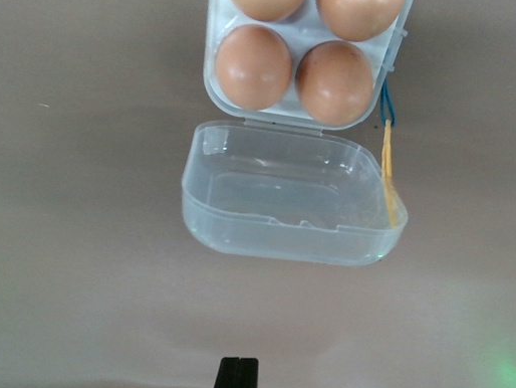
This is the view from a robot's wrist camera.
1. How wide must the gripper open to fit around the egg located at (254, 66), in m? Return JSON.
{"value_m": 0.042}
